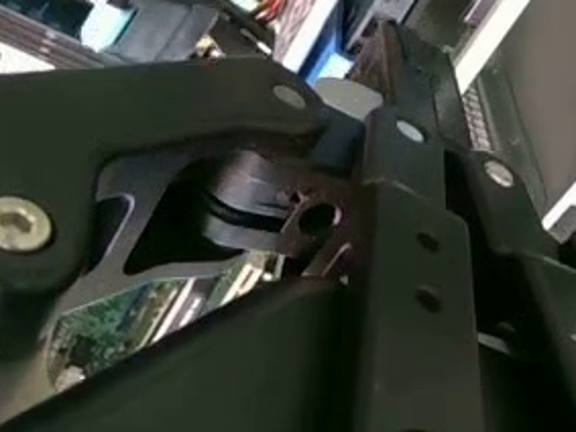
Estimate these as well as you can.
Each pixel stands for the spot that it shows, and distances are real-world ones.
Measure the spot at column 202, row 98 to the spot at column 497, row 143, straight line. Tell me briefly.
Somewhere around 21.6 centimeters.

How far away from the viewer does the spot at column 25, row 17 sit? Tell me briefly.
I'd say 32.1 centimeters.

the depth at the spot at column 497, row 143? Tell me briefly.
Approximately 29.9 centimeters.

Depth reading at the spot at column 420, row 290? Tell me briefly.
I'd estimate 8.5 centimeters.

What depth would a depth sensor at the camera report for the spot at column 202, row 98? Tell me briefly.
10.3 centimeters or so.

